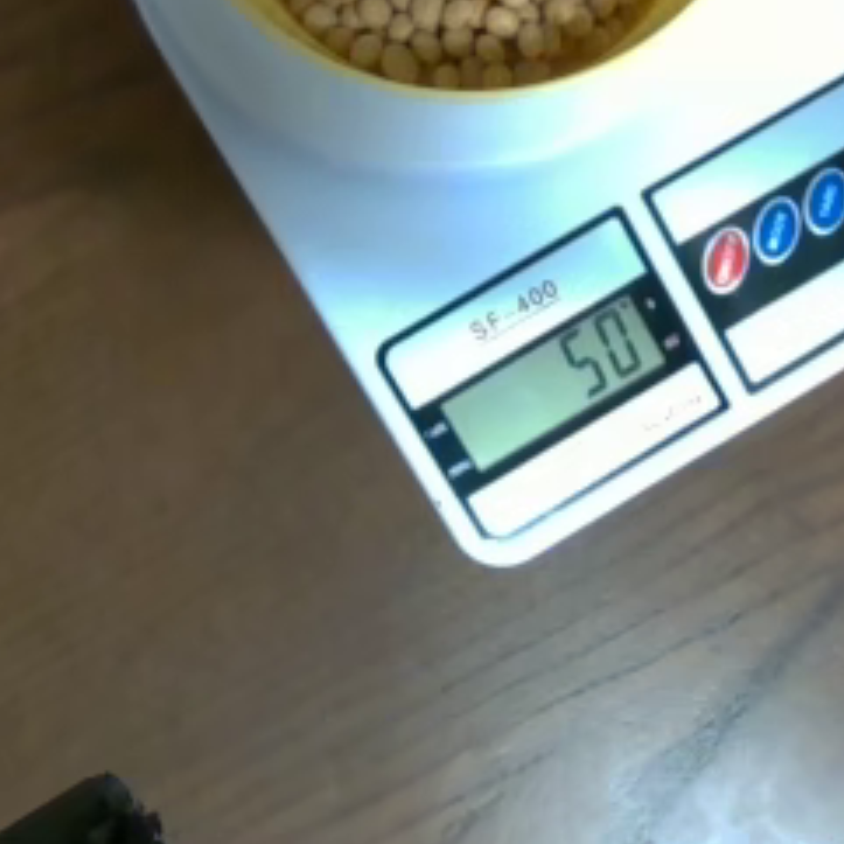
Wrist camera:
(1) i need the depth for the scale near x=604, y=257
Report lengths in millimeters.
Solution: 268 millimeters
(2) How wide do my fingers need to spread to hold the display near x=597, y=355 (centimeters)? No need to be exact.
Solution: 2 centimeters
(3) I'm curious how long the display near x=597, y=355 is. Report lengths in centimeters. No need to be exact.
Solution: 5 centimeters
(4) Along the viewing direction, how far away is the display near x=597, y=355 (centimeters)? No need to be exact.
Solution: 27 centimeters
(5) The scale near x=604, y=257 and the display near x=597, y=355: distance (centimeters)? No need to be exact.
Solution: 2 centimeters
